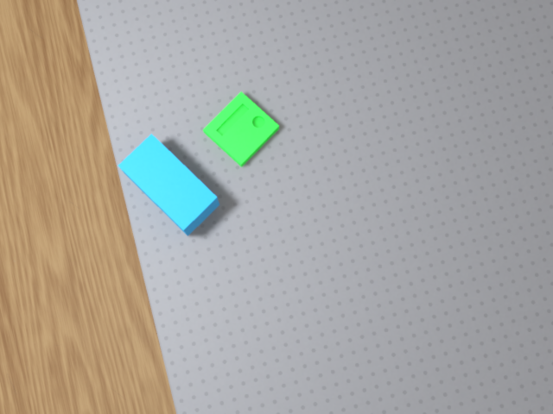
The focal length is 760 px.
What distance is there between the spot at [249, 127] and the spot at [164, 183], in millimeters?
122 millimeters

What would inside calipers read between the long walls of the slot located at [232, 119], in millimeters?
10 millimeters

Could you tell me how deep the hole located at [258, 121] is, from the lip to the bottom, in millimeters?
6 millimeters

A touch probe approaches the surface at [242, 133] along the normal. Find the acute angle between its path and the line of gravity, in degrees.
0 degrees

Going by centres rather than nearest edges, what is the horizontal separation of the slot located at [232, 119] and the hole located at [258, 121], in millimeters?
30 millimeters

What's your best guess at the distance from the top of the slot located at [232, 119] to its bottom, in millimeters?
4 millimeters

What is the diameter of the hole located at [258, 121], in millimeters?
15 millimeters

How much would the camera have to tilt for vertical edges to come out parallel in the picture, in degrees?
79 degrees

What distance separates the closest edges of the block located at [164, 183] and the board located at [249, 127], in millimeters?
48 millimeters

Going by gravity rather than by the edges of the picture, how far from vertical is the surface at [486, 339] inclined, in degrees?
90 degrees

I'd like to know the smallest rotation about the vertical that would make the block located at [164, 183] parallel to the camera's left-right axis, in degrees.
44 degrees

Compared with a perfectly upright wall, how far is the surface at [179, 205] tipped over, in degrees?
90 degrees

